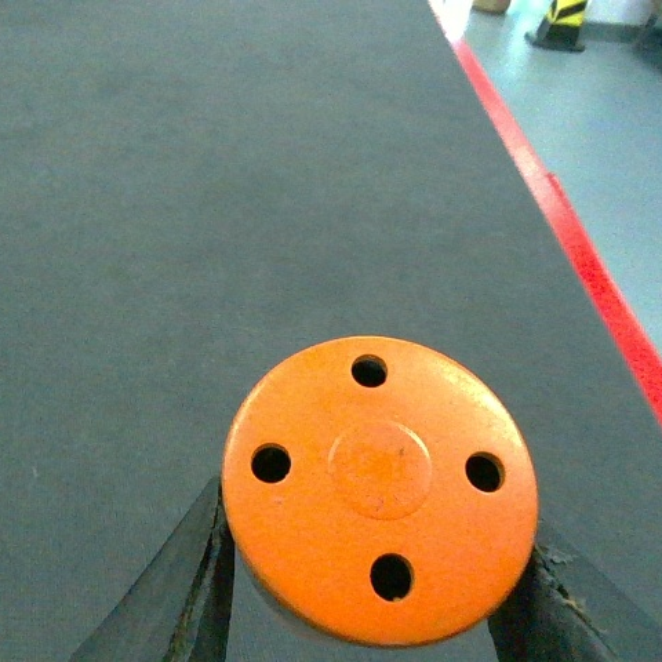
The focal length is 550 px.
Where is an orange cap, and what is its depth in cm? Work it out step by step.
Position in the image: (378, 483)
Opposite edges: (222, 490), (535, 490)
Size in pixels = 535 - 222 = 313 px
Actual size ≈ 4.2 cm
Depth = focal length * actual size / size in pixels = 550 * 4.2 / 313 = 7.4 cm
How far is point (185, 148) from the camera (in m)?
0.534
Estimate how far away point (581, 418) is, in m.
0.335
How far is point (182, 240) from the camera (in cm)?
42.7
